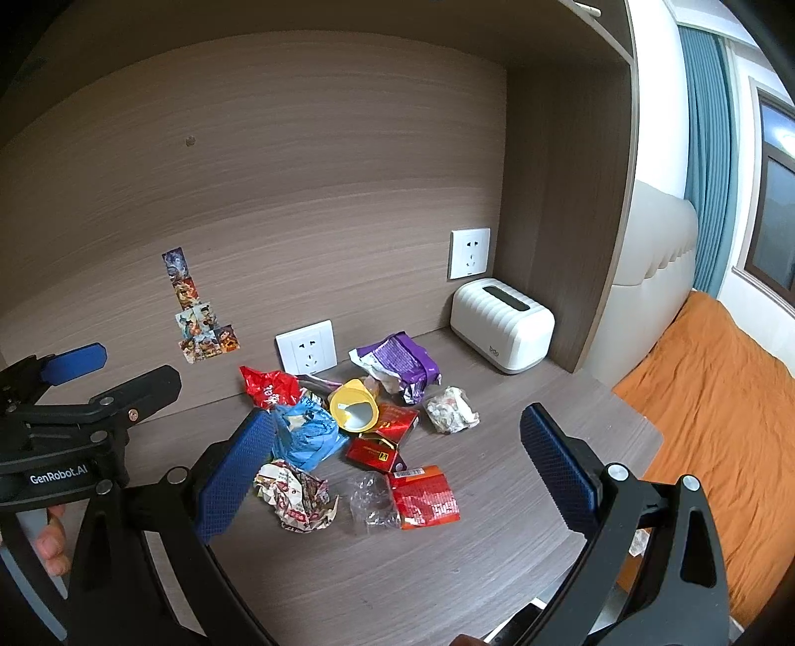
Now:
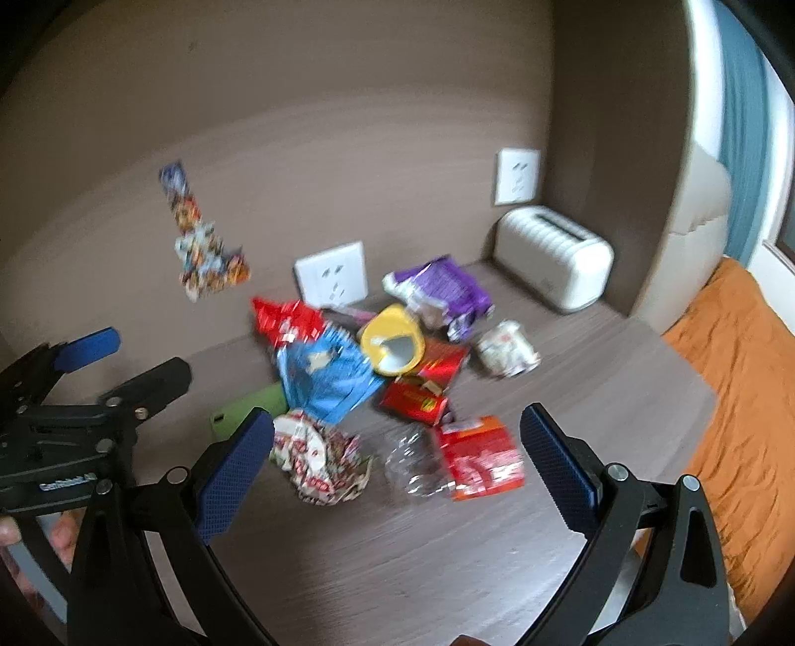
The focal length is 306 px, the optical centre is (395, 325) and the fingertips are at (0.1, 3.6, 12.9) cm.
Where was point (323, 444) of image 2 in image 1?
[300, 485]
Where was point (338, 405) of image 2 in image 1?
[311, 456]
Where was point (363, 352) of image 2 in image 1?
[331, 415]
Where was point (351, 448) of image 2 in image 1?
[321, 489]
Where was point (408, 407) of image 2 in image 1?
[367, 458]
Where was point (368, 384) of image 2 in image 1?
[336, 440]
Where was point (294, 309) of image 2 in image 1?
[276, 377]
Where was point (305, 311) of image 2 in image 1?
[285, 379]
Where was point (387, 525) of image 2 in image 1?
[351, 550]
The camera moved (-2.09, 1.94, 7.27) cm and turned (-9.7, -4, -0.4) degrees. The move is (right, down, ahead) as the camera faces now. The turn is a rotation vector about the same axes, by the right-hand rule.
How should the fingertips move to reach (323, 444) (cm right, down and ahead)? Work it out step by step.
Same point in image 1: (300, 485)
Lens distortion: too large to triangulate
Estimated depth ≈ 21.1 cm
Right of the camera ≈ -5.4 cm
Down from the camera ≈ 8.9 cm
Offset = (right, down, depth) − fingertips = (-5.4, 8.9, 21.1) − (0.1, 3.6, 12.9) = (-5.5, 5.3, 8.2) cm
Between the fingers? no
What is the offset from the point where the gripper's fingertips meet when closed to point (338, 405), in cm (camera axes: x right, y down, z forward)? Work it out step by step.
Same point in image 1: (311, 456)
Lens distortion: small
Corrected for the turn = (311, 456) rotated by (9.7, 4, 0.4) degrees = (337, 396)
Disparity in y = 396 − 405 = -9 px, too small to triangulate
Estimated depth ≈ 25.6 cm
Right of the camera ≈ -5.0 cm
Down from the camera ≈ 7.0 cm
Offset = (right, down, depth) − fingertips = (-5.0, 7.0, 25.6) − (0.1, 3.6, 12.9) = (-5.1, 3.4, 12.7) cm
Between the fingers? no
